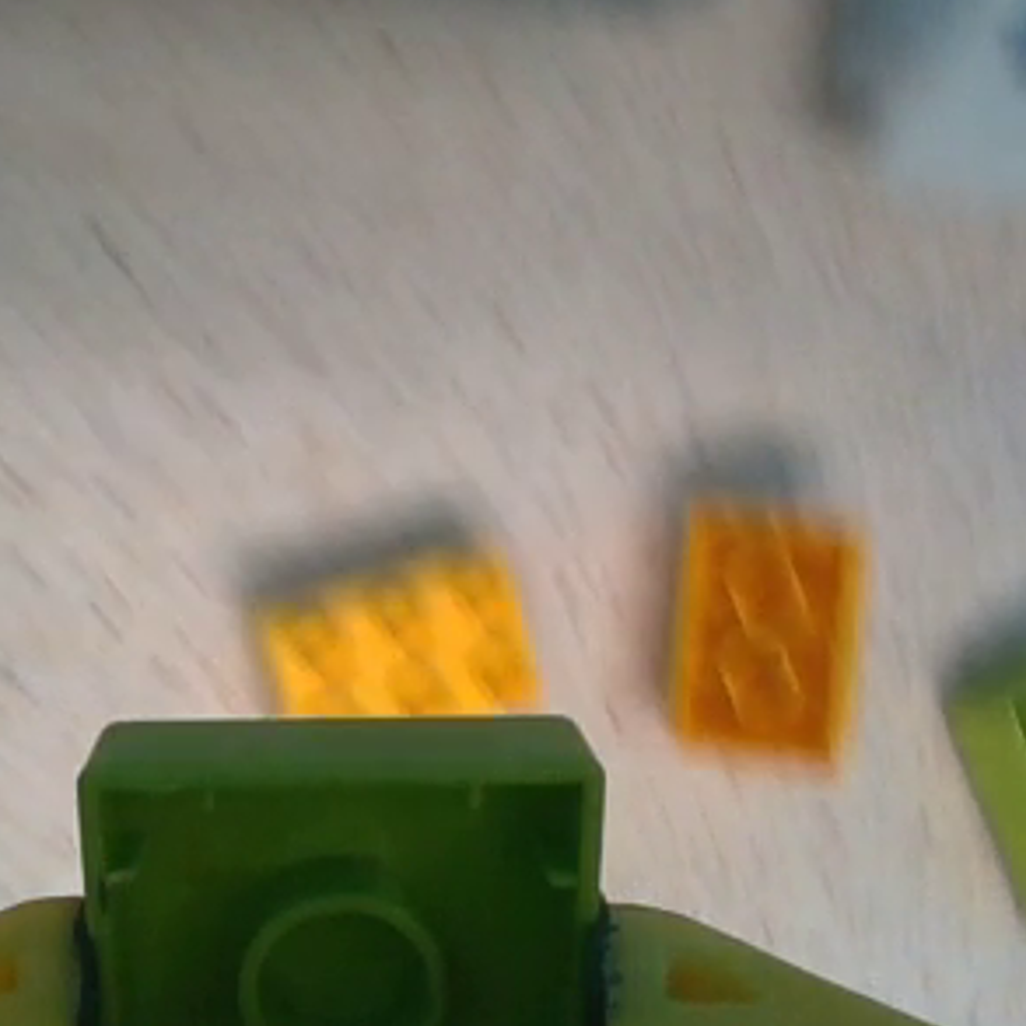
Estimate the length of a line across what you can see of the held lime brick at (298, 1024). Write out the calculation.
True size ~ 2.8 cm
Edges: (85, 1024), (600, 1024)
Apparent size = 600 - 85 = 515 px
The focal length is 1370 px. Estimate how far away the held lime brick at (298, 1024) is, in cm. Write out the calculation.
Depth = focal length * true size / apparent size = 1370 * 2.8 / 515 = 7.4 cm
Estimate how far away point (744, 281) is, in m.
0.289
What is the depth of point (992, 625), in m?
0.309
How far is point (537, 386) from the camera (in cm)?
27.5
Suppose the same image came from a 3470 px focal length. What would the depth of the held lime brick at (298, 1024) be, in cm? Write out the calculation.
Depth = focal length * true size / apparent size = 3470 * 2.8 / 515 = 18.9 cm
